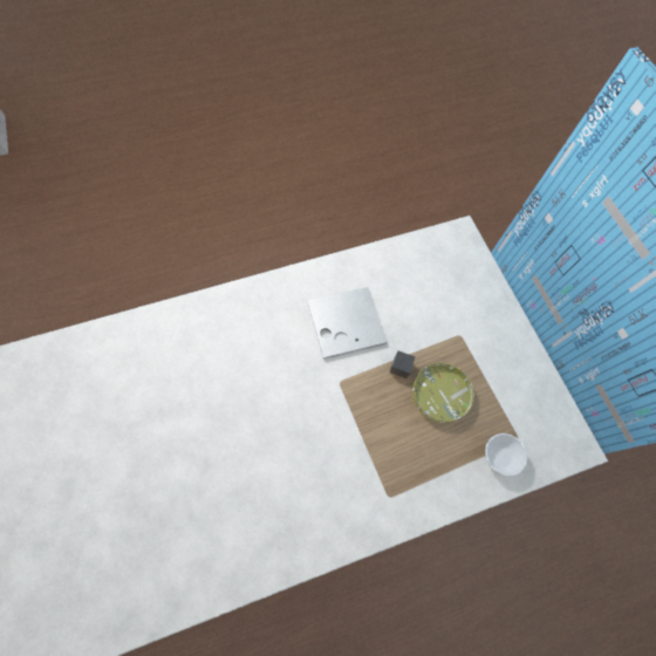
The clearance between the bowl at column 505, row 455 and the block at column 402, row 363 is 22.8 centimeters.
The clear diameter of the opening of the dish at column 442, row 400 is 13.8 centimeters.
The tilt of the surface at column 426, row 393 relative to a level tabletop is 0°.
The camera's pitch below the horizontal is 67°.
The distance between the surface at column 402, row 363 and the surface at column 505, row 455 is 31.1 centimeters.
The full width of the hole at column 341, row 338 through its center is 3.5 centimeters.
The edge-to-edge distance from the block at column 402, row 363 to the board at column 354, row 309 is 3.7 centimeters.
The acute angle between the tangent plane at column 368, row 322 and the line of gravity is 90°.
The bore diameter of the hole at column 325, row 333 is 2.9 centimeters.
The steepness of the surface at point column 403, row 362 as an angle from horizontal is 1°.
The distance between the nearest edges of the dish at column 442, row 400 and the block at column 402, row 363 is 1.8 centimeters.
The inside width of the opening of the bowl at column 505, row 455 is 8.7 centimeters.
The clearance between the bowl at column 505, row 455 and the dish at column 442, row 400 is 7.5 centimeters.
